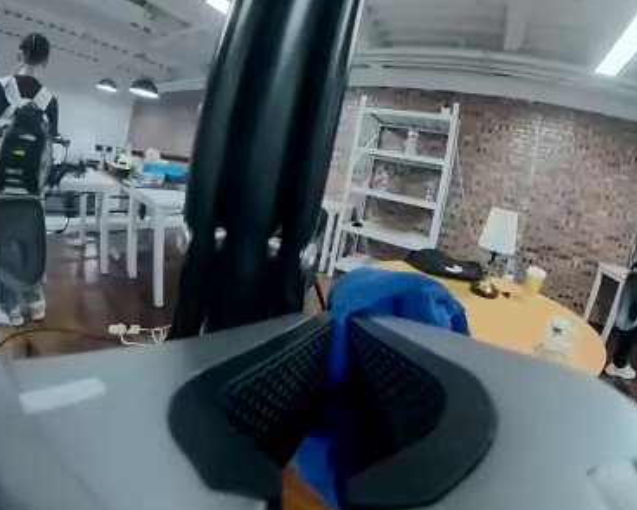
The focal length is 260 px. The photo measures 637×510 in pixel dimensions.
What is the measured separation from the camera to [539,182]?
2.150 metres

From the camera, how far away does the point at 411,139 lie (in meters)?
2.247

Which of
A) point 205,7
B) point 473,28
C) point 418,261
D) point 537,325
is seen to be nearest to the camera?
point 537,325

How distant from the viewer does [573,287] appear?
2.183 m

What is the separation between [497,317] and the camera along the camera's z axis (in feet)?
2.742

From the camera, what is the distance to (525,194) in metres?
2.254

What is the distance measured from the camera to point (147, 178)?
81.79 inches

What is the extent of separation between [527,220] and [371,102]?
2359mm

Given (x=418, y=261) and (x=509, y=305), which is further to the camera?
(x=418, y=261)

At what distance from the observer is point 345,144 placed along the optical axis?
126.53 inches

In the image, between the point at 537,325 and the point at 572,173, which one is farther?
the point at 572,173

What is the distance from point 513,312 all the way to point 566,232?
2288 mm

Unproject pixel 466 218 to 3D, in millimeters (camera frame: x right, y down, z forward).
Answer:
(1646, -344, 2633)

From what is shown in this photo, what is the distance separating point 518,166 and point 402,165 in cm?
132.5

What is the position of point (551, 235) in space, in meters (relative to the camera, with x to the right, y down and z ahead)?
(2.474, -0.058, 2.211)

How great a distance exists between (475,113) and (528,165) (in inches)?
33.12

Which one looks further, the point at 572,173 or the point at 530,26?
the point at 572,173

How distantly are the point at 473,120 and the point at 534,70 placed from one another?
0.856 metres

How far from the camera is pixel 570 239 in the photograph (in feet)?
6.921

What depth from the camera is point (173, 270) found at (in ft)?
7.509

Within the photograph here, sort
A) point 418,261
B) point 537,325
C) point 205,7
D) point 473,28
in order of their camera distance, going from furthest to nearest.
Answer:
point 205,7 > point 473,28 > point 418,261 > point 537,325

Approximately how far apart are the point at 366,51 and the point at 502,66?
1.509m

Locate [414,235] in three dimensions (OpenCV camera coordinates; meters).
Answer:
(1.054, -0.182, 2.771)
